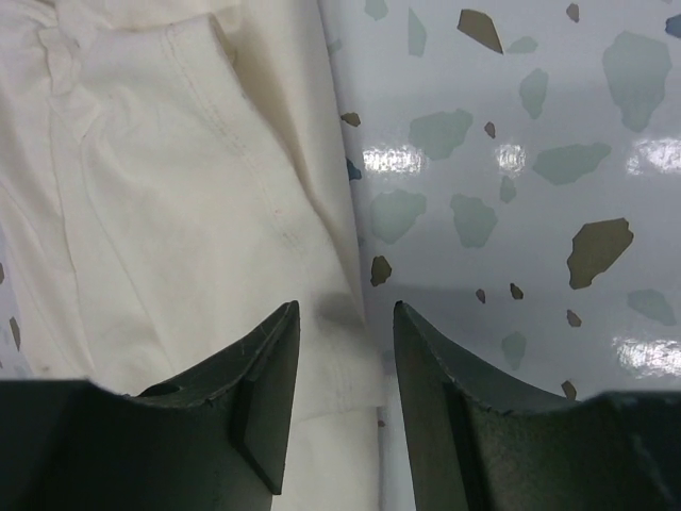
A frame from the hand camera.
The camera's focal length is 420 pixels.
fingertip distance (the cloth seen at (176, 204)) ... 92 mm
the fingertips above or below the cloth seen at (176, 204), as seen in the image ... below
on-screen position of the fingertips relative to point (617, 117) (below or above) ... below
